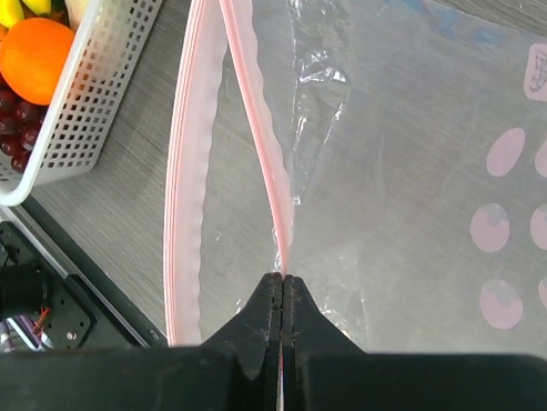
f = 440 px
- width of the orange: 54 millimetres
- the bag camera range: 345 millimetres
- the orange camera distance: 373 millimetres
